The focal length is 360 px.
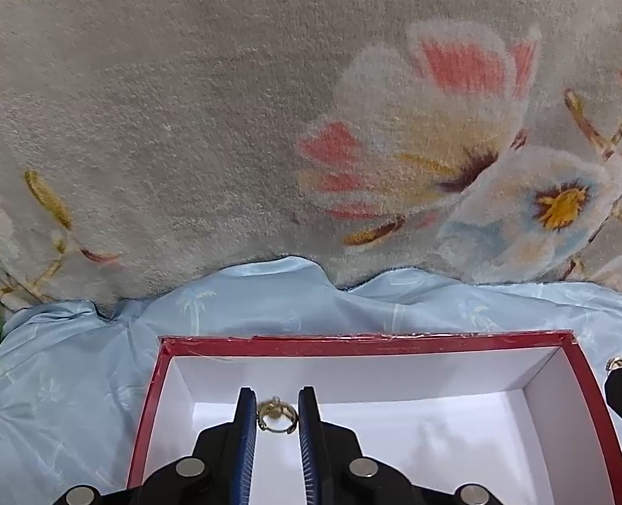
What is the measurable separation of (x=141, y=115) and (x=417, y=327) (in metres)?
0.27

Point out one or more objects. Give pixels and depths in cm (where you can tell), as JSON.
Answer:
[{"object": "small gold ring", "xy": [273, 417]}, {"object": "grey floral blanket", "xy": [216, 127], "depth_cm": 23.8}]

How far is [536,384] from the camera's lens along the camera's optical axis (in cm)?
27.9

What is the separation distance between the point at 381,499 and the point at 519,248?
0.36 metres

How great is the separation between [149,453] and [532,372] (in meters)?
0.32

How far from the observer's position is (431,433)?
10.50 inches

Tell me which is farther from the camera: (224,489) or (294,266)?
(294,266)

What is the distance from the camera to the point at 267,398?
0.27m

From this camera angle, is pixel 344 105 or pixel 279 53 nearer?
pixel 279 53

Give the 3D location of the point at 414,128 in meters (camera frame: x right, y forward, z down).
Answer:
(0.074, 0.243, -0.090)

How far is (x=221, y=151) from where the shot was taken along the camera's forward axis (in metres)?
0.25

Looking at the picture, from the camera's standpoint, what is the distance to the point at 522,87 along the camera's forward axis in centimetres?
21.5

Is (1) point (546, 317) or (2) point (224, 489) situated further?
(1) point (546, 317)

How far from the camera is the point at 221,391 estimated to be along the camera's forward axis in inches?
10.43

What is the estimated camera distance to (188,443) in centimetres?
24.7

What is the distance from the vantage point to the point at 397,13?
0.18 m

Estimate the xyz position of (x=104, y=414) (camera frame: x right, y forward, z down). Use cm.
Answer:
(-17.6, 25.1, 13.4)

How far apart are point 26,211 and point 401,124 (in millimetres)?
326
